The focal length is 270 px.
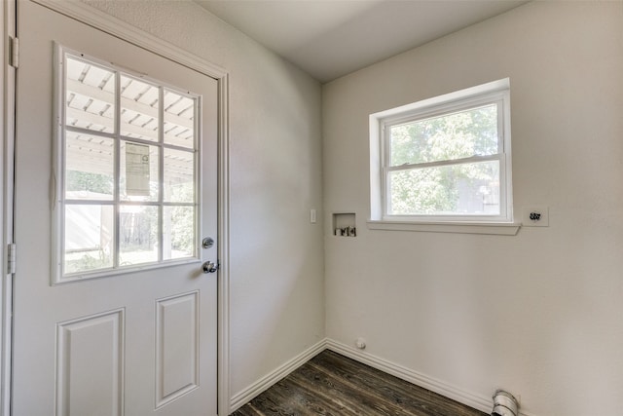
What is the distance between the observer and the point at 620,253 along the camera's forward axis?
1293mm

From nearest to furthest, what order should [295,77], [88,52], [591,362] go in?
[88,52] → [591,362] → [295,77]

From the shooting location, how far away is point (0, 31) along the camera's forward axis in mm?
946

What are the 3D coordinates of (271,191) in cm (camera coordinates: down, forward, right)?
(-12, 194, -29)

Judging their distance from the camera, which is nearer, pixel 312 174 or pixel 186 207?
pixel 186 207

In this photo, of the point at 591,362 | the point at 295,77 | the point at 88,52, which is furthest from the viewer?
the point at 295,77

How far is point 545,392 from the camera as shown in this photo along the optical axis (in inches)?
58.0

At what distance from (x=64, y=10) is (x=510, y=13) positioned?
2.24m

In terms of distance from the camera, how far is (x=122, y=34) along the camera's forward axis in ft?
4.03

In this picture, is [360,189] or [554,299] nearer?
[554,299]

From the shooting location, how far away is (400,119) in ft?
7.00

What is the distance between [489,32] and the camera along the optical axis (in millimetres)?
1632

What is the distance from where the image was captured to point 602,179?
1332 mm

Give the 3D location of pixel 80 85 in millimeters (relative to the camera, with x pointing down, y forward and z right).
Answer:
(-519, 1125, -978)

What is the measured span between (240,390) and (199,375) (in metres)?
0.35

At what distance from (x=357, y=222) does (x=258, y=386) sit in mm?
1375

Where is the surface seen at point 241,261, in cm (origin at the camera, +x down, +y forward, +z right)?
(35, 173, -45)

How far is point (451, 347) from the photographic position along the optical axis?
5.82ft

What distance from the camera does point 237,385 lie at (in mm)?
1676

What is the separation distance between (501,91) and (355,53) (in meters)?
1.01

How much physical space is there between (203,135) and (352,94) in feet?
4.29

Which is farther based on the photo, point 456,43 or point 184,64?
point 456,43

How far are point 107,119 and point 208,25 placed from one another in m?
0.84
